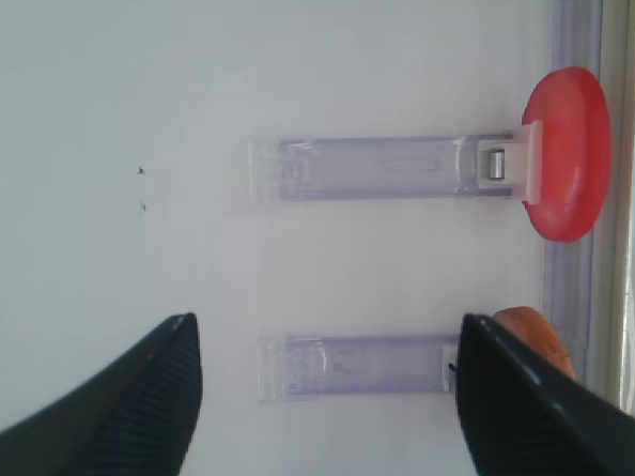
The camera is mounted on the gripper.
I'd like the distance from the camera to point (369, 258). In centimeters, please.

29.9 centimeters

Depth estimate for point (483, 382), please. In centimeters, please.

10.3 centimeters

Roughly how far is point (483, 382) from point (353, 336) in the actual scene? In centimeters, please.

20.5 centimeters

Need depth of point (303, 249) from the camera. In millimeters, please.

299 millimeters

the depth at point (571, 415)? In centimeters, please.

7.7 centimeters

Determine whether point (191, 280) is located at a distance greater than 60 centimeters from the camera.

No

